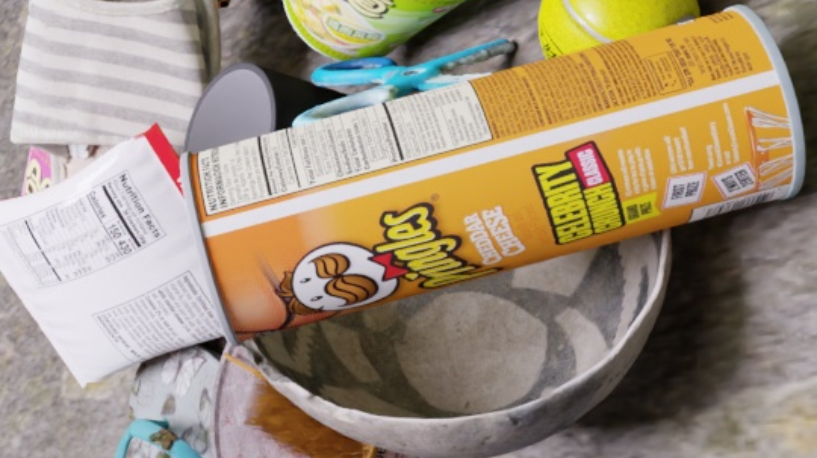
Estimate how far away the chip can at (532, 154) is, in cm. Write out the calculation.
Edges: (206, 251), (796, 94)
Physical size across the line of sight ≈ 22.8 cm
Size in the image = √((796 - 206)² + (251 - 94)²) = 611 px
Focal length ≈ 1390 px
Depth = focal length × physical size / size in the image = 1390 × 22.8 / 611 = 51.9 cm
